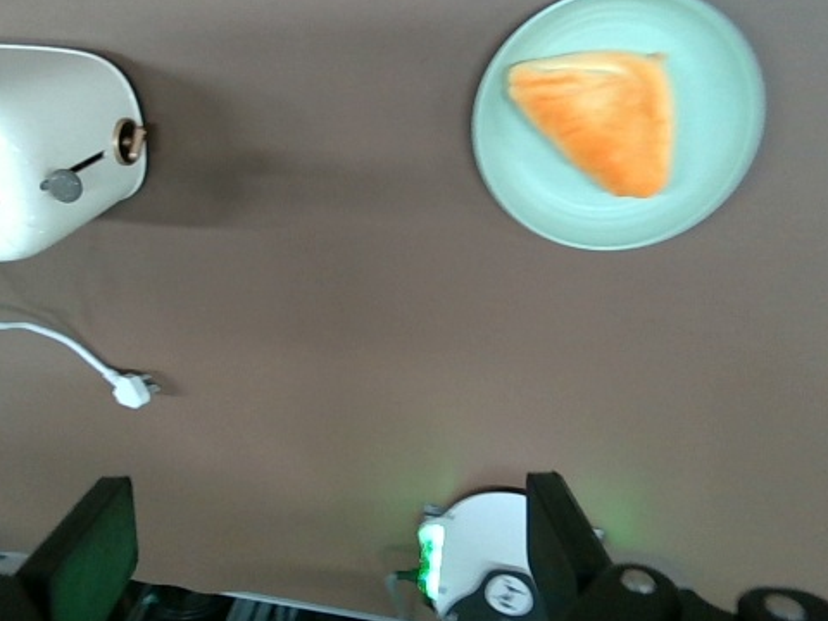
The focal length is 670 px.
Would a leftward sideways sweep of the gripper, in the camera's view, be the direction that could clip the toaster at pixel (11, 145)? Format: JSON
=> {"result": "yes"}
Would cropping away the right half of the photo leave the toaster at pixel (11, 145) in it? Format: JSON
=> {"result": "yes"}
